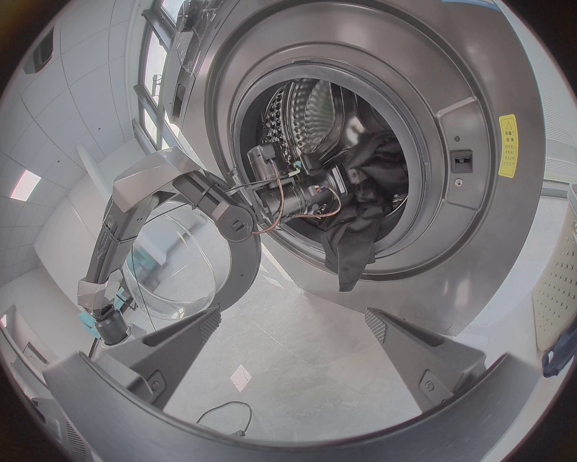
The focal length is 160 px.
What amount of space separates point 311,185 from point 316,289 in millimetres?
410

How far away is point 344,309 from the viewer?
0.496 meters

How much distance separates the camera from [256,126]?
0.808 ft

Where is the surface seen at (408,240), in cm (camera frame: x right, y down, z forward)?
(16.3, 1.3, 18.0)

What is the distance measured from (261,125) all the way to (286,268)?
1.494 ft

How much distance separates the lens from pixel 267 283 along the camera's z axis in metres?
0.800

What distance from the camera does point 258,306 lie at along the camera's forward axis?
0.706 metres

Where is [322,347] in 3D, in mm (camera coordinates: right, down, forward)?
(110, 378, 425)

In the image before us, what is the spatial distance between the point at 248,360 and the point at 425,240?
686mm

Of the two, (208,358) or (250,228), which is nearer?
(250,228)

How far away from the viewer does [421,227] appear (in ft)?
0.516

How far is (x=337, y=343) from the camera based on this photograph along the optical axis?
41.6 cm

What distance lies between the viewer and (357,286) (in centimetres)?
34.2

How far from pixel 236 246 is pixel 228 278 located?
0.108m

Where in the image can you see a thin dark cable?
(250, 413)

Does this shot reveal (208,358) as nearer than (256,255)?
No

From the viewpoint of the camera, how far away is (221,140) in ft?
0.895

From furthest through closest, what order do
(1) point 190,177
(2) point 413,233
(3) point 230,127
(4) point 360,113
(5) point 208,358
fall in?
(5) point 208,358, (4) point 360,113, (3) point 230,127, (1) point 190,177, (2) point 413,233
